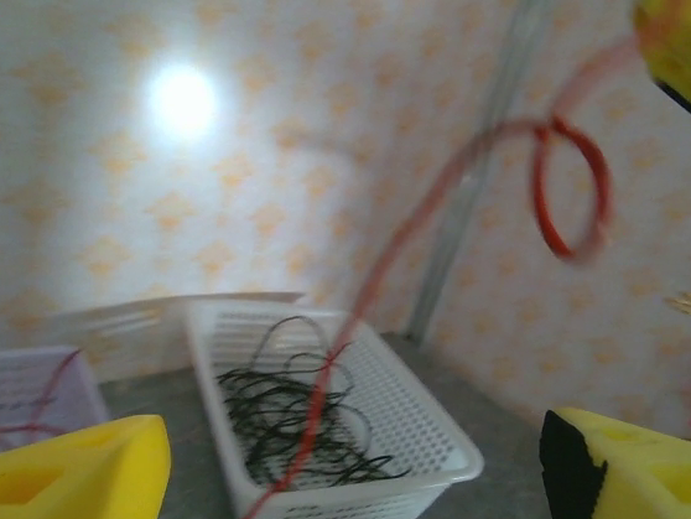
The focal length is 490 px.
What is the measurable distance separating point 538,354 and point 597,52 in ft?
1.69

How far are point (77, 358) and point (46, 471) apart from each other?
1.626 ft

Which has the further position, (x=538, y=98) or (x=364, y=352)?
(x=538, y=98)

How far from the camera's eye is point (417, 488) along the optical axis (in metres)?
0.44

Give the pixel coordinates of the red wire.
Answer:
(370, 287)

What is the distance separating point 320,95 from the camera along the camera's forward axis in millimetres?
667

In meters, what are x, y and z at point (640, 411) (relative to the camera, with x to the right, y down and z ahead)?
(0.455, 0.234, 0.740)

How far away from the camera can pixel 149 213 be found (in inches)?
22.92

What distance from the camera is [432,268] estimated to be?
3.232ft

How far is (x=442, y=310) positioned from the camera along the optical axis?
100.3cm

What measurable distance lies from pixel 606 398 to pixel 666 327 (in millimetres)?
148

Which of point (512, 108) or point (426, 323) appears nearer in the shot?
point (512, 108)

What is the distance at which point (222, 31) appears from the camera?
54.9 cm

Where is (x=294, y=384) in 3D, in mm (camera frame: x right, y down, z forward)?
(-72, 177, 690)

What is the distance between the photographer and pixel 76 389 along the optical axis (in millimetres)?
493

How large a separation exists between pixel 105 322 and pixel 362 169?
427 millimetres

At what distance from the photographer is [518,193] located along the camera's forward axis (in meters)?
0.88

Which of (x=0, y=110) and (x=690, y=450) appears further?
(x=0, y=110)
